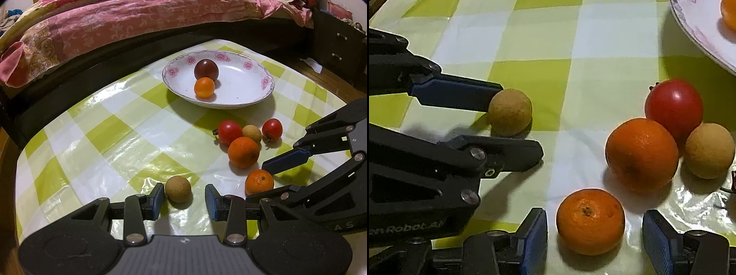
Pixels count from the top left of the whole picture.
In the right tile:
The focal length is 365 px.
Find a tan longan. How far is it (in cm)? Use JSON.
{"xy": [709, 150], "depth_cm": 16.6}
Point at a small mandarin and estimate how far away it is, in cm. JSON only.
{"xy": [589, 220], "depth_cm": 14.1}
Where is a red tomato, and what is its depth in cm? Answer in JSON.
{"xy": [674, 106], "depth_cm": 17.6}
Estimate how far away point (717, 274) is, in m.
0.076
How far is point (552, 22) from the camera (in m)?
0.259
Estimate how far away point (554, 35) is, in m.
0.250
